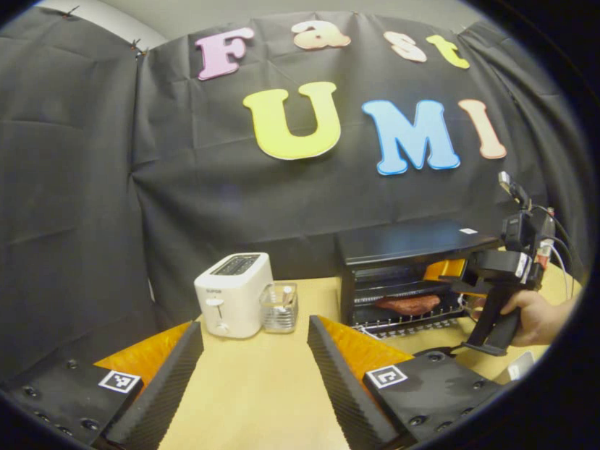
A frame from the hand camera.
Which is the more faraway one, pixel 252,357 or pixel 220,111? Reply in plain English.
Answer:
Of the pair pixel 252,357 and pixel 220,111, the one farther out is pixel 220,111.
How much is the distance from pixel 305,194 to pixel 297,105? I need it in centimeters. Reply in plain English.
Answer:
Between pixel 305,194 and pixel 297,105, the distance is 39.8 centimeters.
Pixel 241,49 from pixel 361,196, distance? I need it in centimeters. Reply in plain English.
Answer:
The distance separating pixel 241,49 and pixel 361,196 is roughly 92.8 centimeters.
